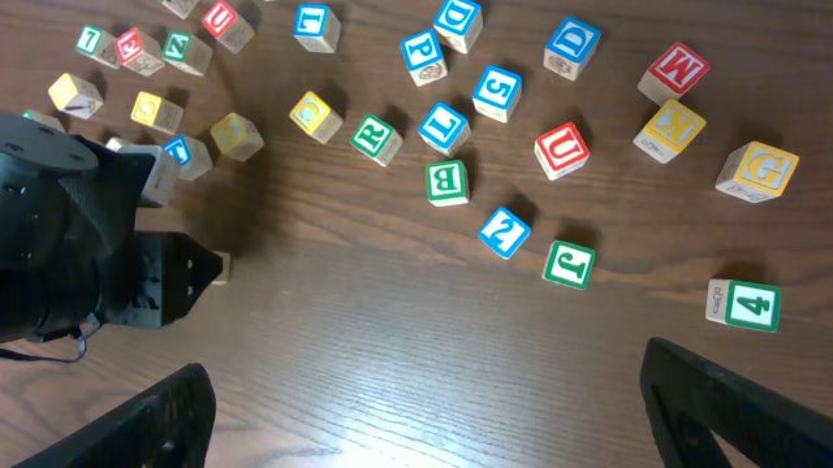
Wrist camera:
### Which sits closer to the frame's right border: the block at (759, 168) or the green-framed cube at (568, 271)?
The block

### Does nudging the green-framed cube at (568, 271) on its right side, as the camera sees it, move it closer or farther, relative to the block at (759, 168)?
Farther

